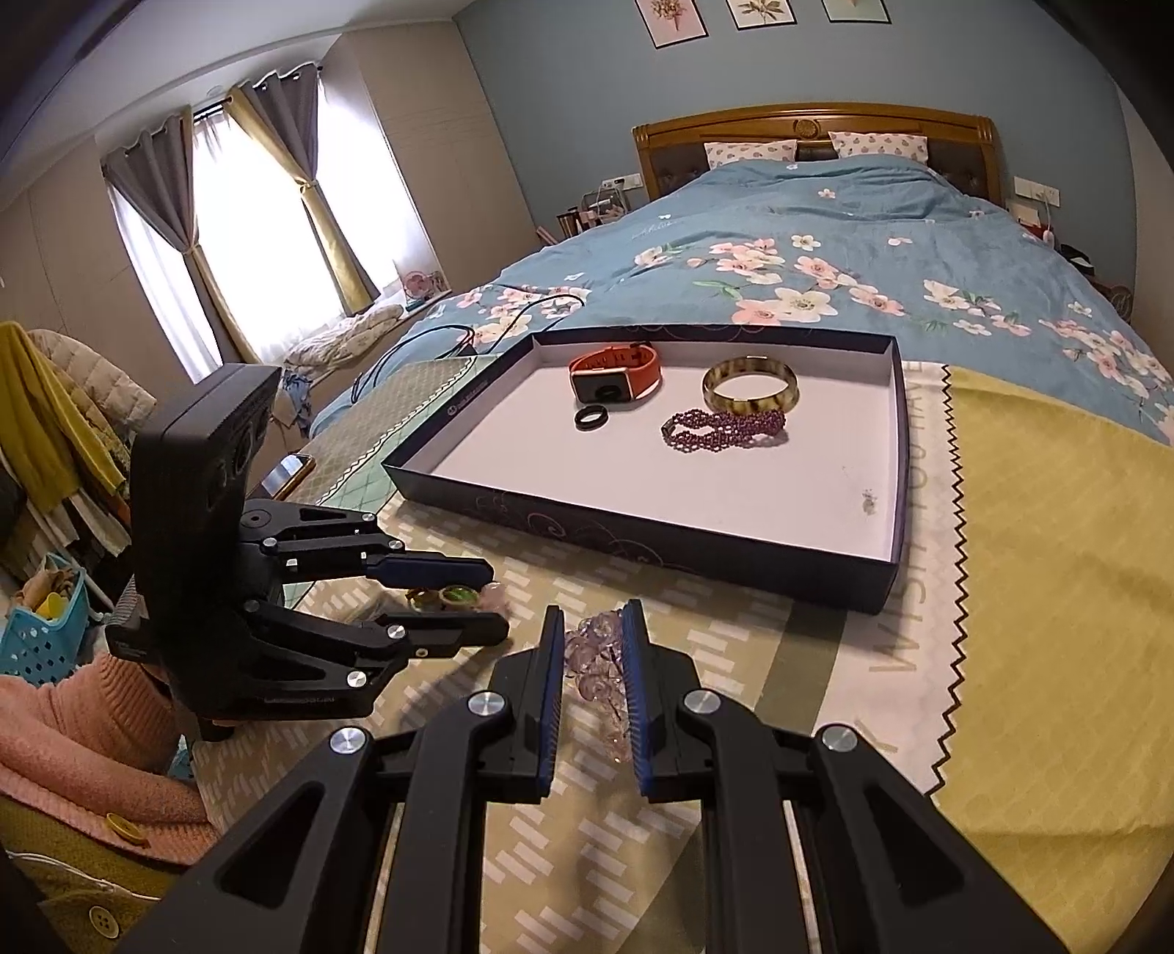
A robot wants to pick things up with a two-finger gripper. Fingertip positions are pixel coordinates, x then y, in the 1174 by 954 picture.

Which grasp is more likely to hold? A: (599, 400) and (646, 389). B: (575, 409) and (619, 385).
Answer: B

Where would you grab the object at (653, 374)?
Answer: [[564, 401], [676, 372]]

